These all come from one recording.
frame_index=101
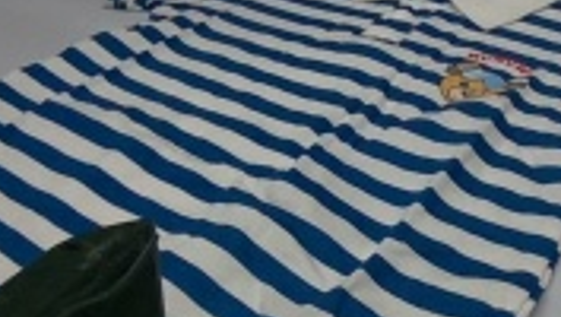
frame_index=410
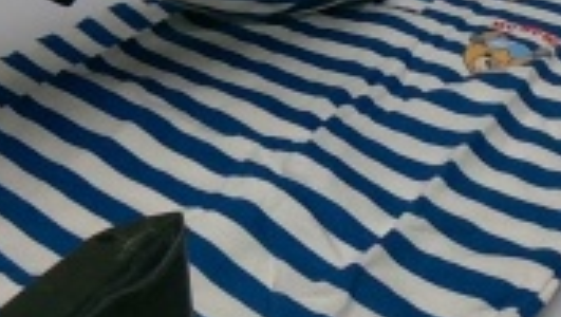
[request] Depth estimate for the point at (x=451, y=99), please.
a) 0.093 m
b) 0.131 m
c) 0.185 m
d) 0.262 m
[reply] d
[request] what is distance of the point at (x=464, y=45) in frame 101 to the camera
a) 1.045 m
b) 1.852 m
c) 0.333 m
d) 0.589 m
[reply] c
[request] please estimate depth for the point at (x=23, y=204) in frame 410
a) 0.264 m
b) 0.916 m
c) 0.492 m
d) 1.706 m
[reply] a
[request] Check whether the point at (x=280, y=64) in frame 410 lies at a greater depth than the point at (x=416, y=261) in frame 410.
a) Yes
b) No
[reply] a
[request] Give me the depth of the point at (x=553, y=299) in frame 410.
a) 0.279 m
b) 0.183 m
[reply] b
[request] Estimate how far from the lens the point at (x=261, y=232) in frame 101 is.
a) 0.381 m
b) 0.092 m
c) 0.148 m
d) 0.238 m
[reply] d
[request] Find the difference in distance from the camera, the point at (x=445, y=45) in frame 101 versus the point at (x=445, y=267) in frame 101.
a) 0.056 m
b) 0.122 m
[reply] b
